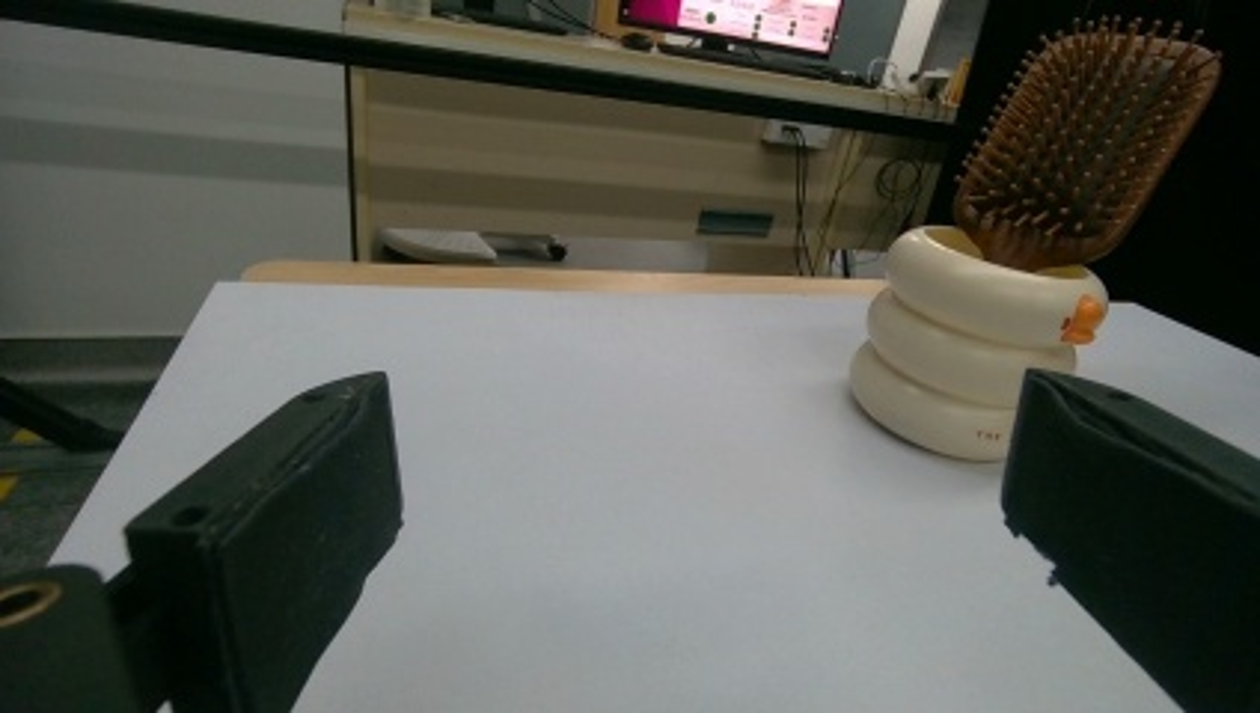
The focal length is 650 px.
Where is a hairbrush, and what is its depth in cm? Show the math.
Location: (1083, 138)
Opposite edges: (1006, 95), (1154, 184)
Size in the image = sqrt((1154 - 1006)^2 + (184 - 95)^2) = 173 px
True size ≈ 8.4 cm
Depth = focal length * true size / size in the image = 650 * 8.4 / 173 = 31.6 cm
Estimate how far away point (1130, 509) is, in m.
0.072
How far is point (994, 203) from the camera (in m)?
0.333
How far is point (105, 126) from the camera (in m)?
1.112
